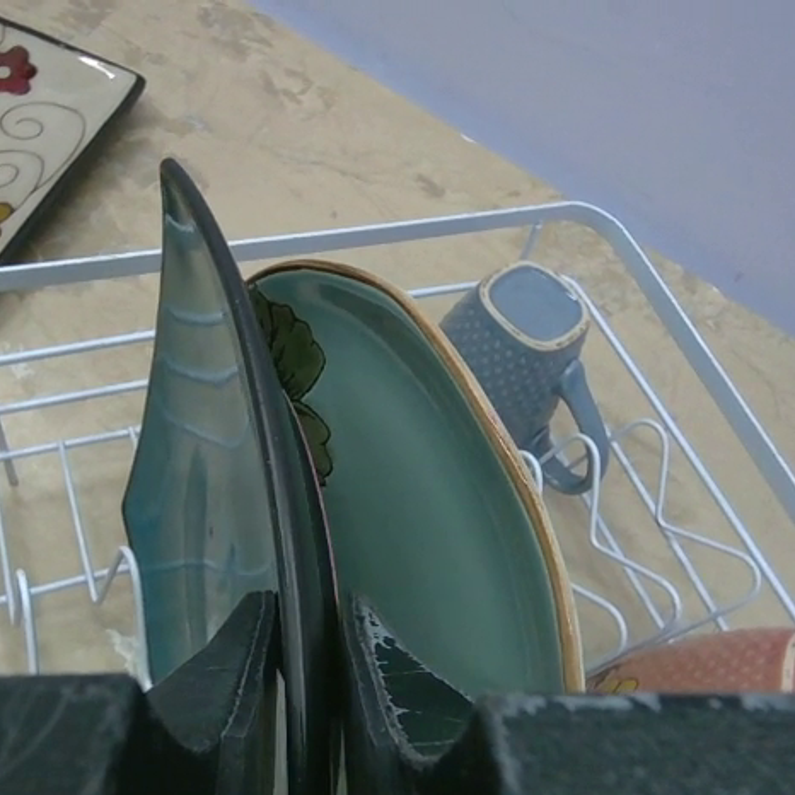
1. Scanning the image left to right, which of the pink mug @ <749, 661> or the blue mug @ <514, 324> would the arm reach last?
The pink mug
2. If the pink mug @ <749, 661> and the blue mug @ <514, 324> traded places, would the pink mug @ <749, 661> then be on the left or right of the blue mug @ <514, 324> in the photo?
Left
3. Sweeping upward from the bottom border of the picture, would the pink mug @ <749, 661> be reached after the blue mug @ <514, 324>?
No
